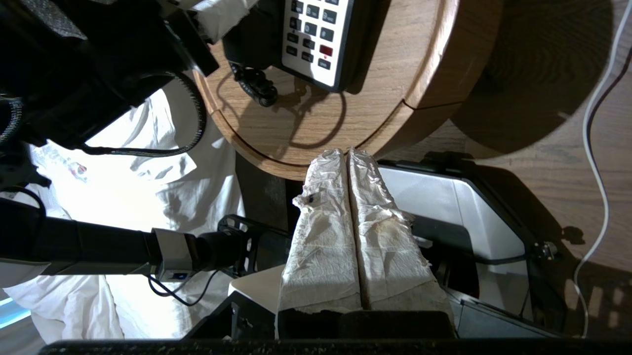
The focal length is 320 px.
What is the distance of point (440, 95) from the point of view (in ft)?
1.028

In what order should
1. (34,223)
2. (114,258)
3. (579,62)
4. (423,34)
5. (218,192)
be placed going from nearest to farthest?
(423,34) < (34,223) < (114,258) < (579,62) < (218,192)

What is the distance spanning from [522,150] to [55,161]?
4.432ft

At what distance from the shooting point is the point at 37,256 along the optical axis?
0.362 meters

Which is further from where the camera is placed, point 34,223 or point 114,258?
point 114,258

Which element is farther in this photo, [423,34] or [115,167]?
[115,167]

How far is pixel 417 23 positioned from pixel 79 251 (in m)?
0.490

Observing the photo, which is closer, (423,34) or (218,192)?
(423,34)

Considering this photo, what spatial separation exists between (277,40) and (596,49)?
0.686m

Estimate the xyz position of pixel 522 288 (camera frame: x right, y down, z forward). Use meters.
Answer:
(0.383, 0.205, 0.589)

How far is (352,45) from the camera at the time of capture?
28.5 cm

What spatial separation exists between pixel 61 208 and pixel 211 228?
0.889m

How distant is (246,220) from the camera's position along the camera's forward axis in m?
0.759

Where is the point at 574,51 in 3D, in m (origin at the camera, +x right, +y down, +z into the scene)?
(0.535, -0.268, 0.654)

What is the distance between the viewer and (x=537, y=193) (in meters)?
0.753

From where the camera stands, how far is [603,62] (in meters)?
0.632

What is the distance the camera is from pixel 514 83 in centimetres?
73.4

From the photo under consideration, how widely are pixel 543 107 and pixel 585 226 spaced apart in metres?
0.285

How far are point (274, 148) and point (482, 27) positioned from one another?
0.887ft

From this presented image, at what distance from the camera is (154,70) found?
0.252 metres

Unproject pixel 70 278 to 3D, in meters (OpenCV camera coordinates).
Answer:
(-0.907, 0.363, 1.146)

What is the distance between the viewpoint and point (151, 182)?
0.767m

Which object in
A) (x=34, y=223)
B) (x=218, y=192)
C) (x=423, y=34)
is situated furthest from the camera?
(x=218, y=192)
